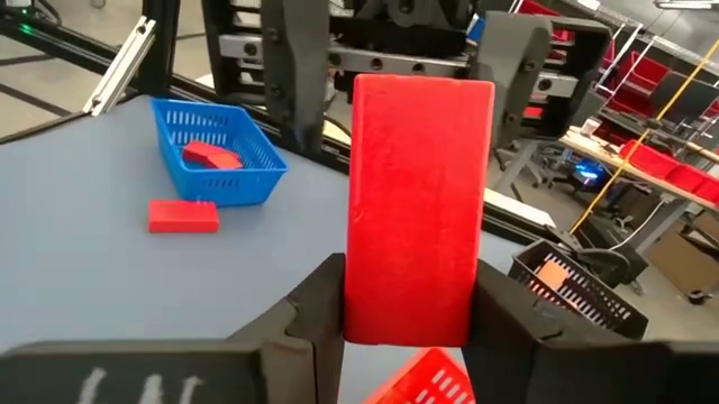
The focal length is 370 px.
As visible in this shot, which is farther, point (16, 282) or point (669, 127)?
point (669, 127)

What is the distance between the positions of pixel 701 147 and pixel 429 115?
13.698 feet

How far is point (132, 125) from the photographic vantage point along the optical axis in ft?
1.500

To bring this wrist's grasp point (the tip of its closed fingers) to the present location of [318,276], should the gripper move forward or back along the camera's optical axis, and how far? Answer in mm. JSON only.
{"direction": "back", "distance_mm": 24}

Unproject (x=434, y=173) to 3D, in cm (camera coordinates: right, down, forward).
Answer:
(1.6, -0.7, 7.8)

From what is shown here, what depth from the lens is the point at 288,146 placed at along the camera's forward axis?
0.553 metres

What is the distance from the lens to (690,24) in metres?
3.339

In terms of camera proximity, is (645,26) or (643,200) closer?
(643,200)

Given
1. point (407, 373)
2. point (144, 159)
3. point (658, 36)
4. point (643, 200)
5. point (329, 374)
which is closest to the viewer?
point (329, 374)

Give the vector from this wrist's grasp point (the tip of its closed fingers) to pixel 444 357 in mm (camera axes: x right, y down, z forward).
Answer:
(51, 95, 158)

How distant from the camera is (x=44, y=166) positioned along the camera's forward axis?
34.6 centimetres

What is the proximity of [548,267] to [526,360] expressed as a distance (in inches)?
18.72

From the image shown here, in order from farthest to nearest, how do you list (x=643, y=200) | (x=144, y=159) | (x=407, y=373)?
(x=643, y=200)
(x=144, y=159)
(x=407, y=373)

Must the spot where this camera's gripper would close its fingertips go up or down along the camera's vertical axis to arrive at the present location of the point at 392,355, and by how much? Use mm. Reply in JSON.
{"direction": "down", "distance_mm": 114}

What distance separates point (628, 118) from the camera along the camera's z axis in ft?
10.594

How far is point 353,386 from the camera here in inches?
11.04

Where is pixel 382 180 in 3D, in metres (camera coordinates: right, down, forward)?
(0.005, -0.005, 0.078)

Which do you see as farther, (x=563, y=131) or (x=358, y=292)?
(x=563, y=131)

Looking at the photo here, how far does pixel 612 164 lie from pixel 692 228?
1.617m

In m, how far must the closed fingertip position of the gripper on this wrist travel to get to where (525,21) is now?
0.118

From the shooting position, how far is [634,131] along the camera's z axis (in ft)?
9.673

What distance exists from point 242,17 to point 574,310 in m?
0.427

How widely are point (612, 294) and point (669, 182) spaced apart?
2.289 metres

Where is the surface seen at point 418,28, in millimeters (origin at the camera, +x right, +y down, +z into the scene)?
(27, -82, 169)

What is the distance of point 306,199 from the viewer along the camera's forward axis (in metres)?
0.467

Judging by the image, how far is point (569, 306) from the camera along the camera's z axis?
402 millimetres

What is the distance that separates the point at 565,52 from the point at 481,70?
61 mm
